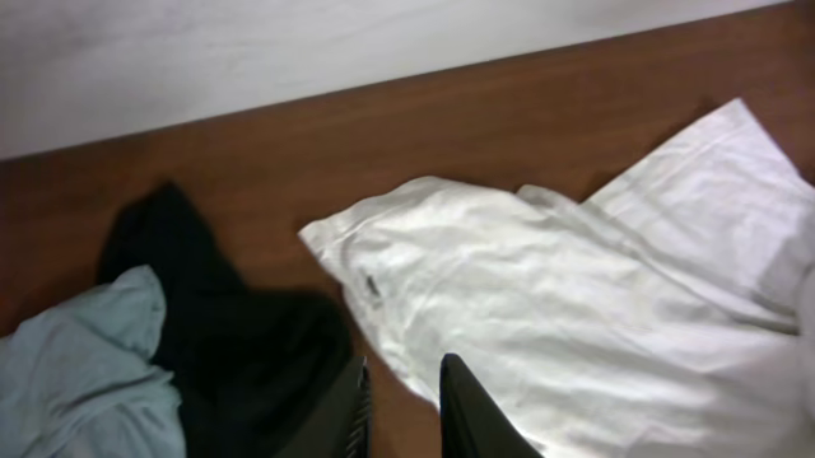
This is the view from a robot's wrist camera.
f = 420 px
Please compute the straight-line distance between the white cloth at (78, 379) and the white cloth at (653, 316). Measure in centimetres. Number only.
45.1
